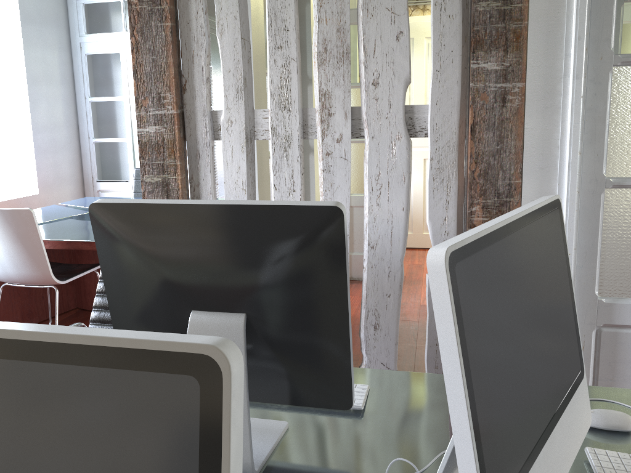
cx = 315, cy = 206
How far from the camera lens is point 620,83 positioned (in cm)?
183

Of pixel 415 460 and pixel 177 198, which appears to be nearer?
pixel 415 460

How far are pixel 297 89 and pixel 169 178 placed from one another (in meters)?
0.63

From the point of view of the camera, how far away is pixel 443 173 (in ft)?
6.53

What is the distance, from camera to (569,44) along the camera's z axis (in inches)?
70.2

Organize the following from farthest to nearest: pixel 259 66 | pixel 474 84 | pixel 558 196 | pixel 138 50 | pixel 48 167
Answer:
pixel 48 167, pixel 259 66, pixel 138 50, pixel 474 84, pixel 558 196

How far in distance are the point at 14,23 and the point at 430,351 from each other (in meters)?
4.92

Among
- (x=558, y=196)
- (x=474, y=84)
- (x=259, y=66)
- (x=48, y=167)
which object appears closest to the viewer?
(x=558, y=196)

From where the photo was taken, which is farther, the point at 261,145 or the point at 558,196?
the point at 261,145

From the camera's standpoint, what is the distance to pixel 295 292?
3.16ft

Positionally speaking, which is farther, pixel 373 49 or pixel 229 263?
pixel 373 49

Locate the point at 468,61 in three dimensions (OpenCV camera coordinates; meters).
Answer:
(0.54, -0.51, 1.92)

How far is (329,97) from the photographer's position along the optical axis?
80.0 inches

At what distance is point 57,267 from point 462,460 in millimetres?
3375

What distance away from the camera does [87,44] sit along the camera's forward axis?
18.6 feet

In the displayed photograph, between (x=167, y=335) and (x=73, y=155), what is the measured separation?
5991mm

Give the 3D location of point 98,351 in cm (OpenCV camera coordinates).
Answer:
(-15, 10, 37)

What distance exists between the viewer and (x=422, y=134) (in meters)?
2.00

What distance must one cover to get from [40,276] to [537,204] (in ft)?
9.55

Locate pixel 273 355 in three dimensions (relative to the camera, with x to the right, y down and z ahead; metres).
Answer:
(-0.08, 0.28, 1.01)

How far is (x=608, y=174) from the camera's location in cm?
189

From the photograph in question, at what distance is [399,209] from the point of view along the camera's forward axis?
6.71 ft

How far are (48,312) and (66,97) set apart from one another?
2.73 meters
